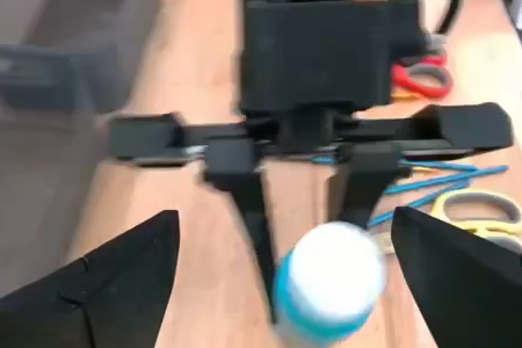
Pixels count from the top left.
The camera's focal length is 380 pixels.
Input: To point directly at the teal white-capped bottle, which way does the arm need to shift in the wrist camera view, upward or downward?
Output: down
Input: teleop check: sideways distance from claw to the teal white-capped bottle?
Output: right by 1.2 centimeters
